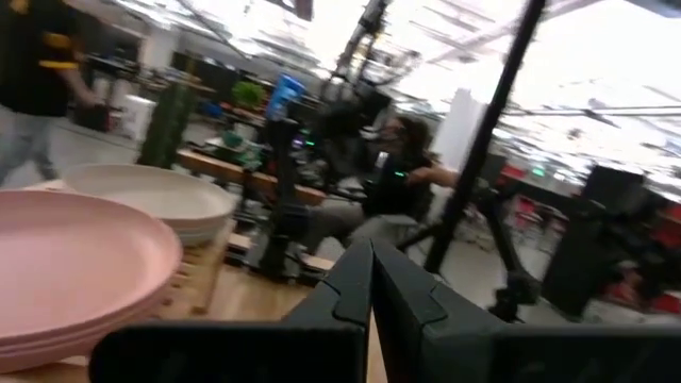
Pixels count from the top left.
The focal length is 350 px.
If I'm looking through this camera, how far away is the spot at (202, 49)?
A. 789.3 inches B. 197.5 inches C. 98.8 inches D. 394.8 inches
B.
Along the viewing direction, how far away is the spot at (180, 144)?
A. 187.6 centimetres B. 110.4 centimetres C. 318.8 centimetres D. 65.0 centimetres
D.
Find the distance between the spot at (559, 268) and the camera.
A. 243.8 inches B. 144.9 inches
B.
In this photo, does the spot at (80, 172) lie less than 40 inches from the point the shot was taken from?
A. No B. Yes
B.
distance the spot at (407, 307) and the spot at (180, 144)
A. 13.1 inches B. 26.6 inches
B.
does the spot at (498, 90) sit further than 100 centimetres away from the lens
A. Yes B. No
B.
